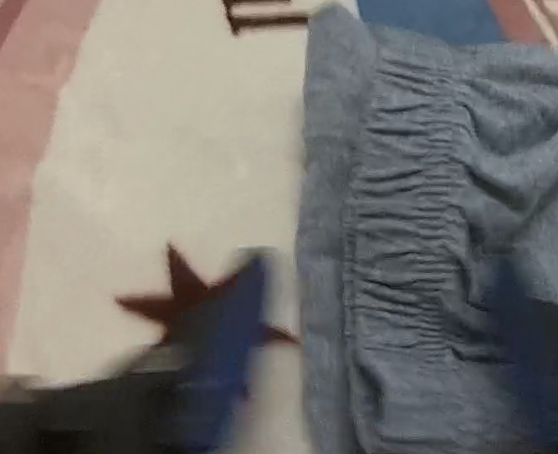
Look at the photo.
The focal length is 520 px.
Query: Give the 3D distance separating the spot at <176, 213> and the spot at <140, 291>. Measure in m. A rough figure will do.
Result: 0.03 m
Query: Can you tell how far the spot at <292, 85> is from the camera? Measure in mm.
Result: 218 mm
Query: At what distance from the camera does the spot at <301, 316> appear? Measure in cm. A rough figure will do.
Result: 16 cm
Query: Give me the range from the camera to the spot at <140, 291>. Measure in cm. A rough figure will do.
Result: 17 cm
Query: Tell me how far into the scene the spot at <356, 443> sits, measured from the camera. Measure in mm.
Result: 137 mm
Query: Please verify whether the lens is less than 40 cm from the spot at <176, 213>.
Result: yes
